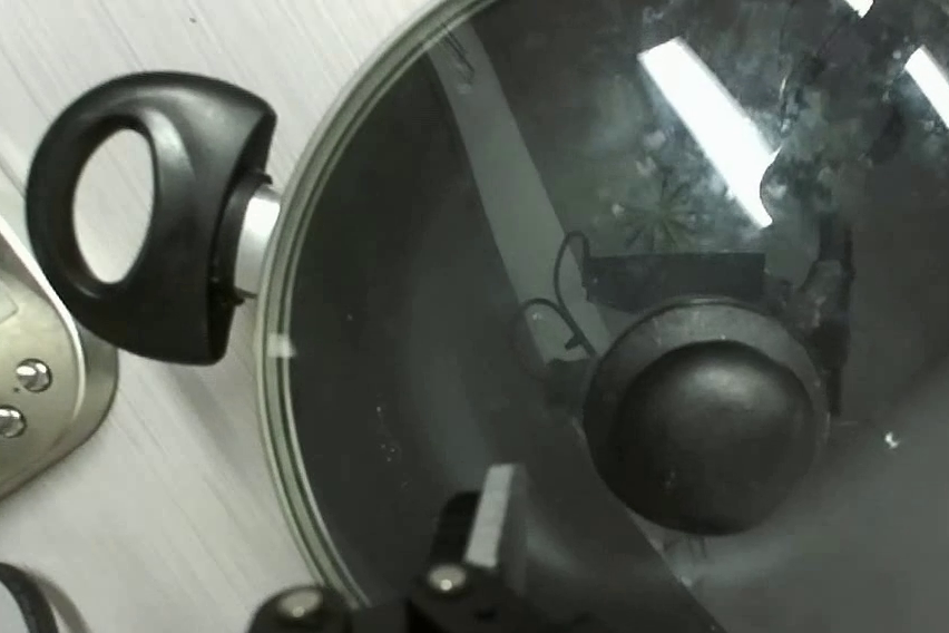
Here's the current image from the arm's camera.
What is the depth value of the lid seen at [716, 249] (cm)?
21.3
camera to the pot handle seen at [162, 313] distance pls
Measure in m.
0.241
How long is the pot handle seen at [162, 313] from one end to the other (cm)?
7.9
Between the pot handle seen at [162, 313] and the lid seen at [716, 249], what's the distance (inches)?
6.4
